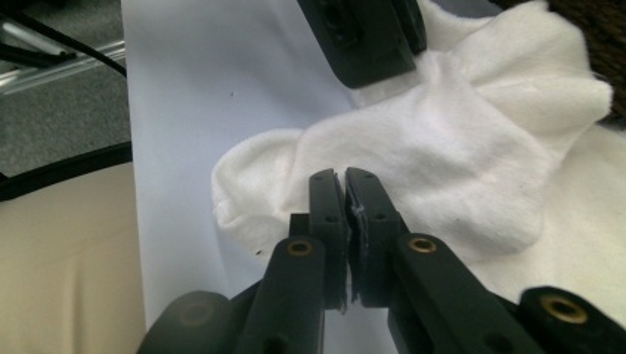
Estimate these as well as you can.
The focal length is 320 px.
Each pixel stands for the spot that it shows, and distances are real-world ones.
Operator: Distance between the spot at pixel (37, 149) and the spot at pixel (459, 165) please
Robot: Around 48.3 in, point to point.
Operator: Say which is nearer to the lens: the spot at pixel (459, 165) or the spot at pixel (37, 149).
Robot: I'd say the spot at pixel (459, 165).
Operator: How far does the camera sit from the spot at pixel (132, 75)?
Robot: Close to 6.2 in.
